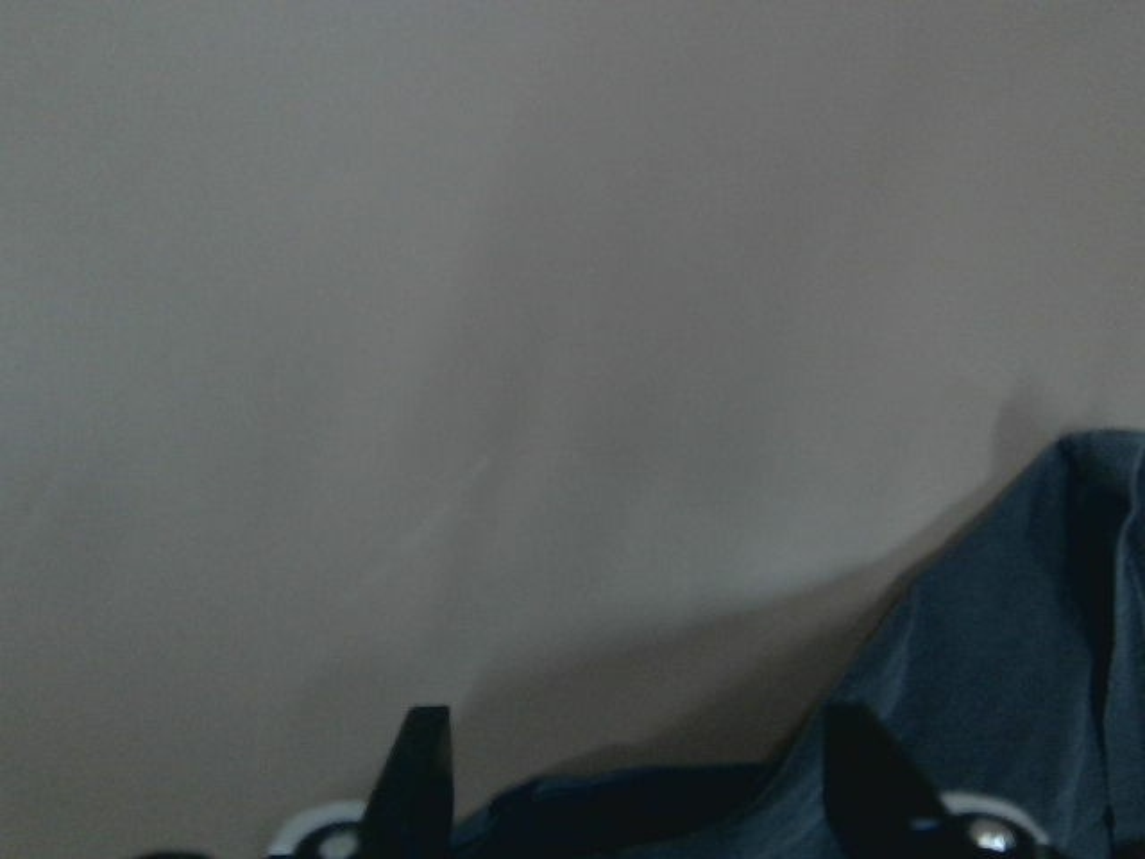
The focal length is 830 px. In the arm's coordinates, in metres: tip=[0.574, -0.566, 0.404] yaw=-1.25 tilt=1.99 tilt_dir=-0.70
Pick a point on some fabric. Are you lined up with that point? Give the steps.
Fabric: at (1004, 670)
Going straight down, the gripper lands at: (641, 729)
Gap right in the picture: about 0.115 m
Gap up in the picture: about 0.067 m
Picture right, in the arm's axes = (cos(yaw), sin(yaw)) = (cos(-1.25), sin(-1.25)) = (0.315, -0.949)
Picture up, in the arm's axes = (-sin(yaw), cos(yaw)) = (0.949, 0.315)
Move = gap right * picture right + gap up * picture up = 0.115 * (0.315, -0.949) + 0.067 * (0.949, 0.315) = (0.100, -0.088) m
Target = tip + move = (0.574, -0.566) + (0.100, -0.088) = (0.674, -0.654) m
Distance to move = sqrt(0.100^2 + (-0.088)^2) = 0.133 m
Lined up (within 0.02 m)? 0.133 >= 0.02, so no
